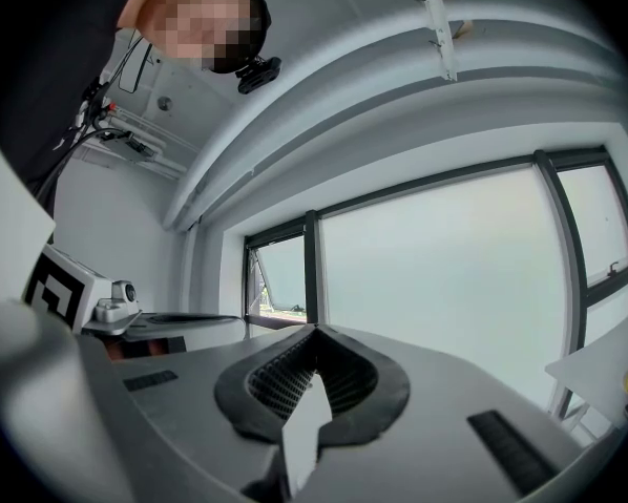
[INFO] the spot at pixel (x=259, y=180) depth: 115.6 cm
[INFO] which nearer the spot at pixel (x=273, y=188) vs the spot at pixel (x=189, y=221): the spot at pixel (x=273, y=188)
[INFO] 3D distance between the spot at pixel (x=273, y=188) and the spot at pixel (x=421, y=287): 118.3 cm
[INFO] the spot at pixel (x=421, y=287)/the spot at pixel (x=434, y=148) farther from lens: the spot at pixel (x=421, y=287)
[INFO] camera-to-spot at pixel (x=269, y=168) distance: 104.2 cm
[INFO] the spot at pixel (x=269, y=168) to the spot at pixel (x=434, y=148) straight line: 102.3 cm
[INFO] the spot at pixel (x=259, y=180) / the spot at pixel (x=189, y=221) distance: 114.9 cm
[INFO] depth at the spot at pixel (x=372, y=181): 84.4 cm
